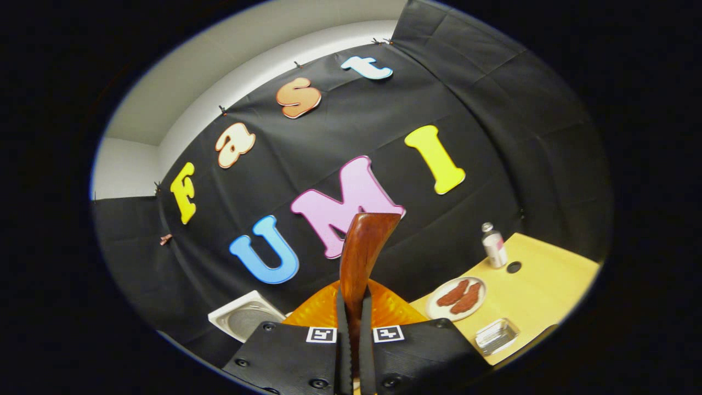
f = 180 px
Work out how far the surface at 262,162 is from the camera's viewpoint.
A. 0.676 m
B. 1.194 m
A

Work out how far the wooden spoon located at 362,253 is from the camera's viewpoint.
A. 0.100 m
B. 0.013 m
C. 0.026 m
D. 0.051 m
A

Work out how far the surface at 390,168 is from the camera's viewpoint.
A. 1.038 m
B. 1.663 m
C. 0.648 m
C

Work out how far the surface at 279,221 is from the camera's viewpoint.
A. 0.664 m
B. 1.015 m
A

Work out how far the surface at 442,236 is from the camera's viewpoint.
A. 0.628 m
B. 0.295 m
A

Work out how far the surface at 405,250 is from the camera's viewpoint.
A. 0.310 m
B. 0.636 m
B

